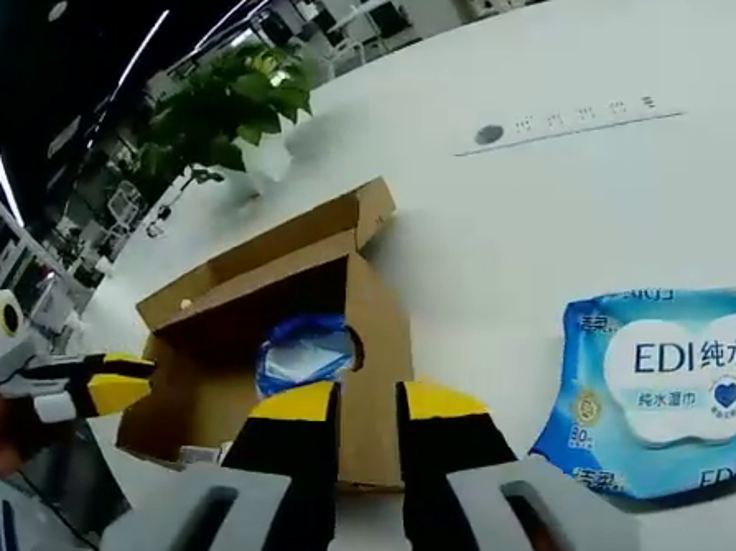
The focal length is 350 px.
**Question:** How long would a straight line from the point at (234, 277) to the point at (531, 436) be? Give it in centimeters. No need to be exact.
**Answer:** 42

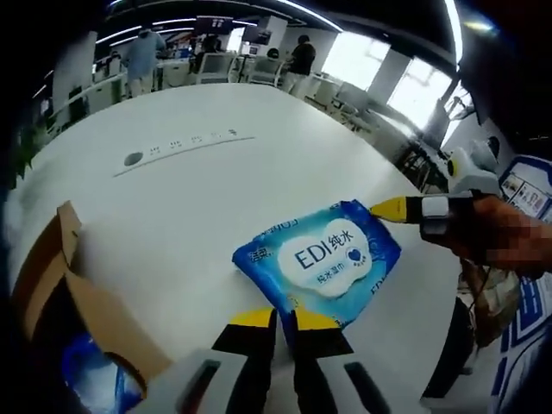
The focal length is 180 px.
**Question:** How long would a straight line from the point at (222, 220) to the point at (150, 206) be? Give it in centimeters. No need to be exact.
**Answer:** 10

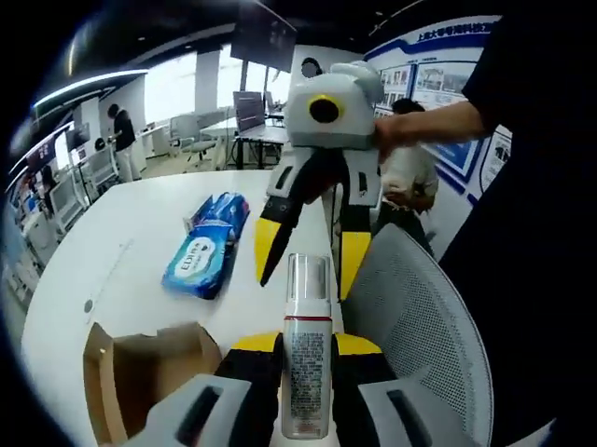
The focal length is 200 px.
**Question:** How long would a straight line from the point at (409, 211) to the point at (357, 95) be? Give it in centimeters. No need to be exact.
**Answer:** 101

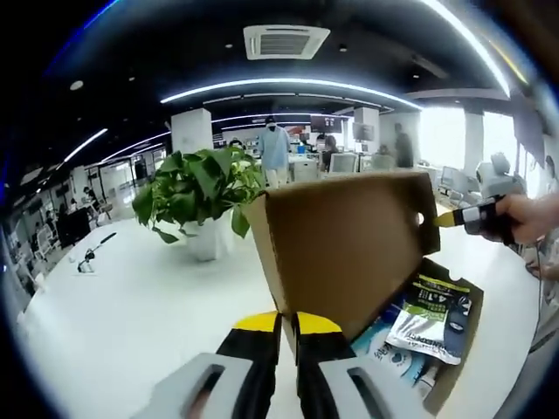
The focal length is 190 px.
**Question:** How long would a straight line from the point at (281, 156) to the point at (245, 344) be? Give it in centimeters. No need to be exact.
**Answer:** 272

